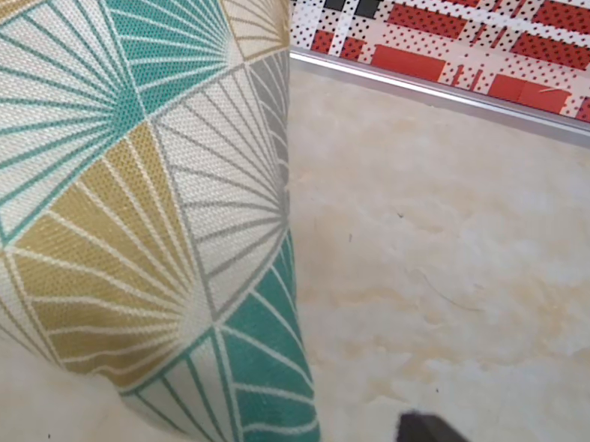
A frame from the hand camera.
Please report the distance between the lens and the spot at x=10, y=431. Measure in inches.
9.8in
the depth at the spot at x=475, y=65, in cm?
55.4cm
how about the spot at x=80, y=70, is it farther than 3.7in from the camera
yes
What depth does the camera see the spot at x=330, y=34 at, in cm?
53.9cm
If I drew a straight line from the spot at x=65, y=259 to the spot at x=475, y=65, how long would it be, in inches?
19.1in
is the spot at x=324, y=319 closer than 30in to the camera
yes
